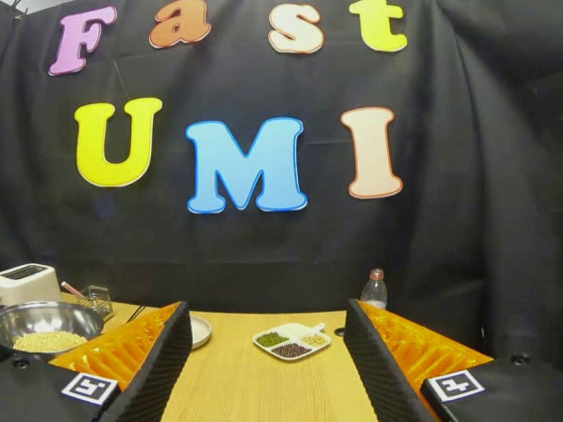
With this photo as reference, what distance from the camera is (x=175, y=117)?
0.91 m

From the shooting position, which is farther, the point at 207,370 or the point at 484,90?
the point at 484,90

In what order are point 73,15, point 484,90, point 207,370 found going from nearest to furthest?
point 207,370 < point 484,90 < point 73,15

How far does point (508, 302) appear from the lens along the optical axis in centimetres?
69.6

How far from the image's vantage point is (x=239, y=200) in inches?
36.52

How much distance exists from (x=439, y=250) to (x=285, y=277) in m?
0.48

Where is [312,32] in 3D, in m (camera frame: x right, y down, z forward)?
(0.110, -0.669, 0.908)

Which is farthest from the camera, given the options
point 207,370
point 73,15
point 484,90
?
point 73,15

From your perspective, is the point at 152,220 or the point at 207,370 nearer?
the point at 207,370

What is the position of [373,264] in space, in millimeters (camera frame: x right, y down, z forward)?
(280, 190, 937)

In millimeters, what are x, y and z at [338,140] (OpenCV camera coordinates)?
(170, -235, 920)

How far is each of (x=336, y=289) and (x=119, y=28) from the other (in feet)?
4.22

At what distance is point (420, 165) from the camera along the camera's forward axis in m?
0.91

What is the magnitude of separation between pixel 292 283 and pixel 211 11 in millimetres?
1076

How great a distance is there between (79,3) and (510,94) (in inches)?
65.57

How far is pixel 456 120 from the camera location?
0.88m

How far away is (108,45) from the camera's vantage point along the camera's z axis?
2.943 ft

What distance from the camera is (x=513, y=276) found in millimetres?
699

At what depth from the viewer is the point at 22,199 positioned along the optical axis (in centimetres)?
88.9

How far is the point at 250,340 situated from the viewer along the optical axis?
749mm

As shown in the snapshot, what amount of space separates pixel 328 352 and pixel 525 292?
0.56 metres

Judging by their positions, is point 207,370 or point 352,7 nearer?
point 207,370

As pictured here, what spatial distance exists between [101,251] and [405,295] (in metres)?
0.99
